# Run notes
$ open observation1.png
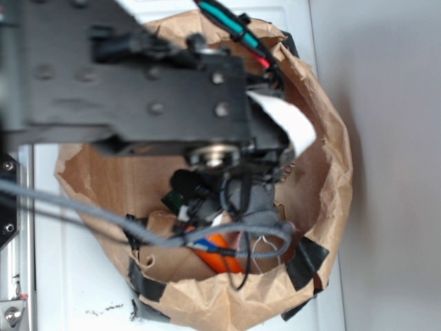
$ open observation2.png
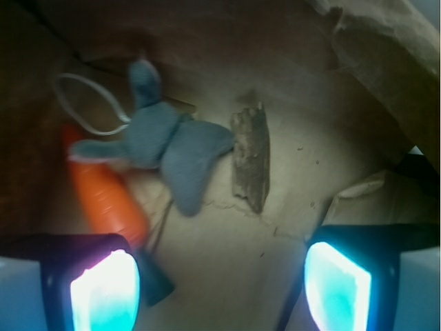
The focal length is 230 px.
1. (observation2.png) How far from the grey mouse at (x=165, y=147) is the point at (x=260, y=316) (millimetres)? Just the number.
130
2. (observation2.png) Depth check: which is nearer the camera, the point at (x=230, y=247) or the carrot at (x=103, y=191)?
carrot at (x=103, y=191)
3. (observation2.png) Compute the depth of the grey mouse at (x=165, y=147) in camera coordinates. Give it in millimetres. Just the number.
121
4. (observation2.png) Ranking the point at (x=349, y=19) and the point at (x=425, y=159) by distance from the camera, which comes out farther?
point at (x=425, y=159)
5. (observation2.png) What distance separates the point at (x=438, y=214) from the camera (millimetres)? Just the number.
131
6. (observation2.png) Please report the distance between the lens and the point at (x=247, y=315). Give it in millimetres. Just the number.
149
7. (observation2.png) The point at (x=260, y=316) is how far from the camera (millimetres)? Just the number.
150
